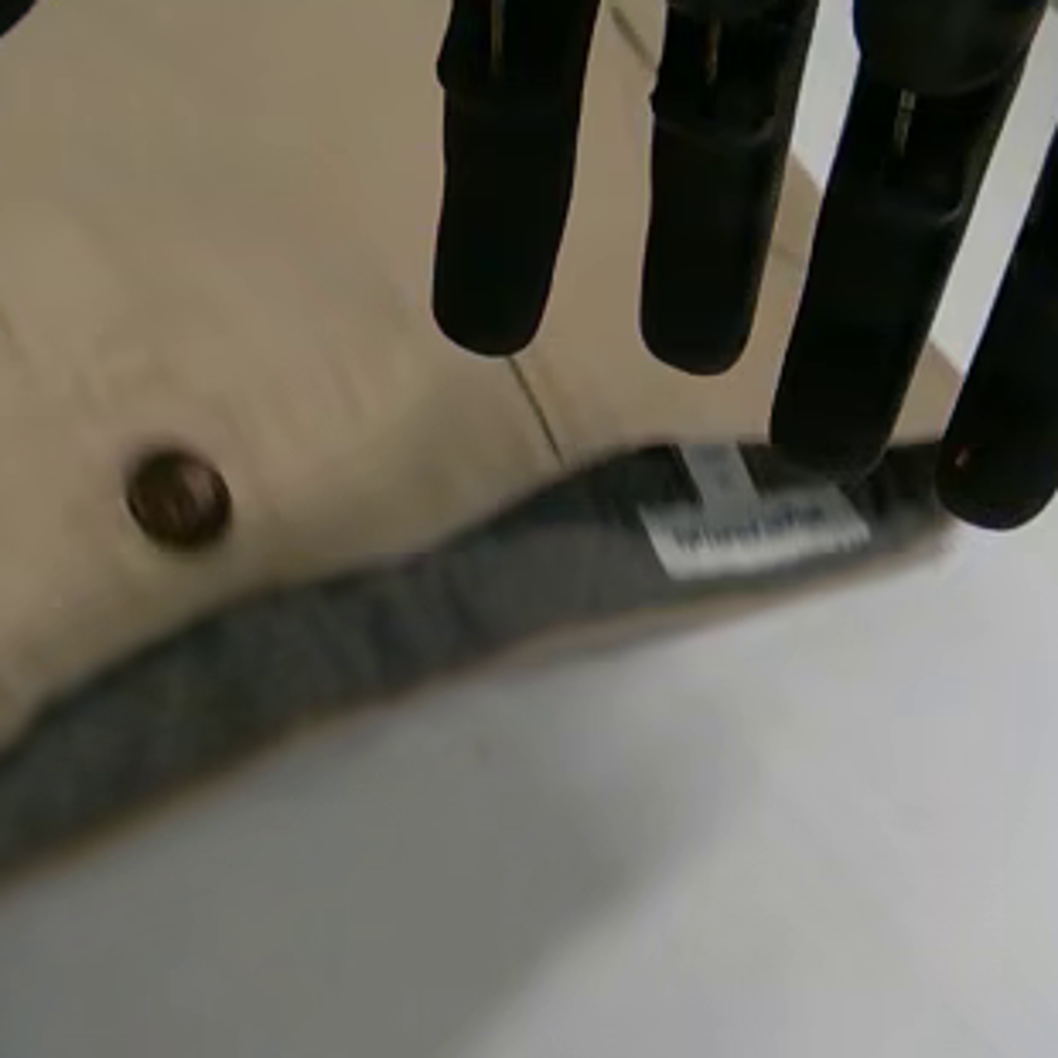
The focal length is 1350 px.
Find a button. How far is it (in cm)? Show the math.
Location: (175, 499)
Edges: (136, 457), (220, 541)
Apparent span = √((220 − 136)² + (541 − 457)²) = 119 px
Real span ≈ 2.2 cm
Distance from the camera = focal length × real span ÷ apparent span = 1350 × 2.2 ÷ 119 = 25.0 cm
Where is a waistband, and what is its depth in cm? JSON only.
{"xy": [431, 595], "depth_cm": 25.6}
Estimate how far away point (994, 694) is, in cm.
32.5
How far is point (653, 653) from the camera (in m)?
0.278
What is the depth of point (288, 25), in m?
0.330
